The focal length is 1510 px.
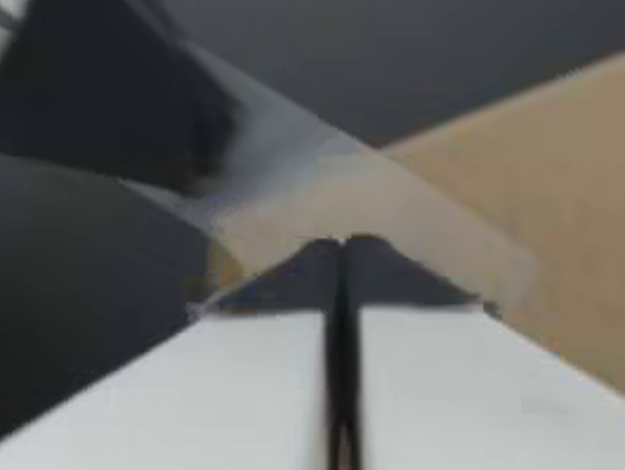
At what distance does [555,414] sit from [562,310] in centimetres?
8.9

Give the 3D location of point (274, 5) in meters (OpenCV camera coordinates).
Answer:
(-0.008, -0.049, 0.328)

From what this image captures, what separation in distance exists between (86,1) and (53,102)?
1.1cm

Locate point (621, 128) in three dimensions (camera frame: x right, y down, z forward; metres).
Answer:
(0.035, -0.012, 0.172)

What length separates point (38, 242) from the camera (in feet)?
0.997

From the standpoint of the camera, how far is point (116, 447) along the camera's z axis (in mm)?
77

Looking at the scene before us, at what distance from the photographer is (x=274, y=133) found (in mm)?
162

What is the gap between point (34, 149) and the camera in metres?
0.149

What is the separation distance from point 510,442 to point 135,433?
2.0 centimetres

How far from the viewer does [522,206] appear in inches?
6.75

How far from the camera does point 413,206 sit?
6.52 inches

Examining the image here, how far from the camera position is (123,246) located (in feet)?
0.997

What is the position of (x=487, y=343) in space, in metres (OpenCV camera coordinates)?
(0.011, 0.007, 0.093)

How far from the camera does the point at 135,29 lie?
0.481ft

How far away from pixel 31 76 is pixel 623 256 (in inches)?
2.68

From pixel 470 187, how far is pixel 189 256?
0.449ft

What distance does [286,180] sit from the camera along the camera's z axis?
0.533 ft

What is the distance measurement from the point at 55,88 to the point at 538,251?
0.189 feet
